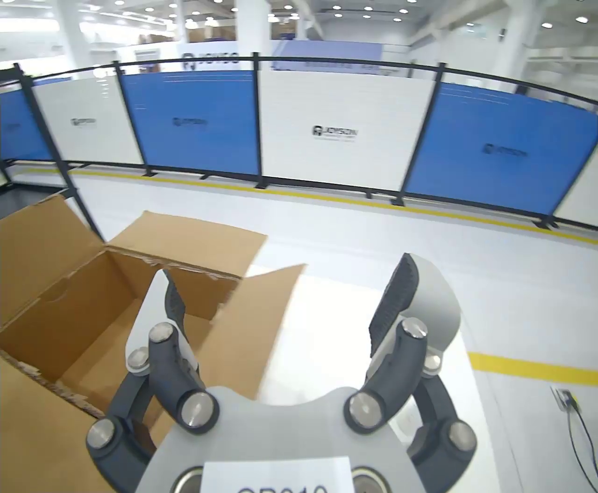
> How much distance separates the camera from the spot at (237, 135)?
2.285 metres.
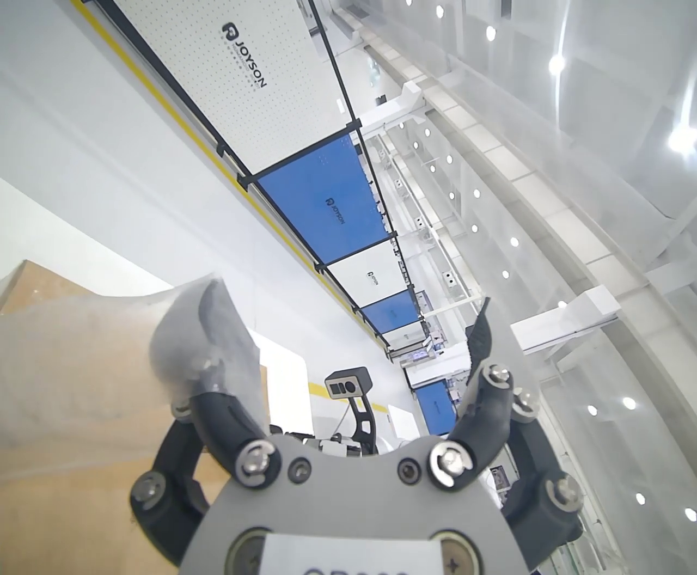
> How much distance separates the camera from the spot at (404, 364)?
6.028 metres.
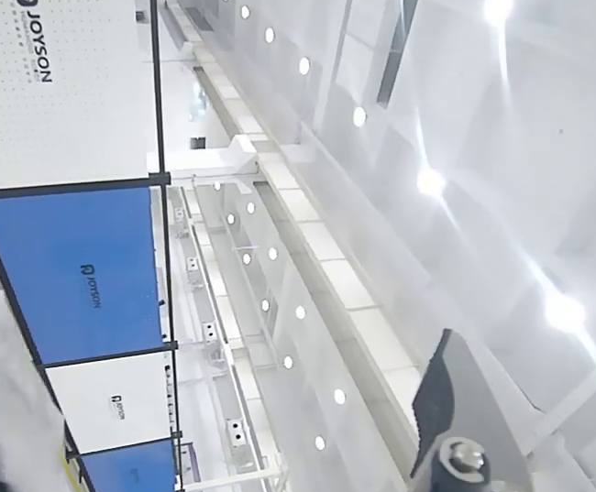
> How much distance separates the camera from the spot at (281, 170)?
7.538 metres.
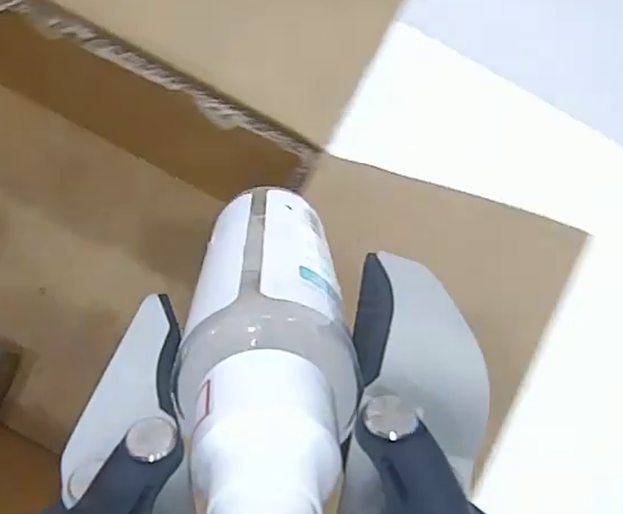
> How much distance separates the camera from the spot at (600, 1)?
1.231 metres.
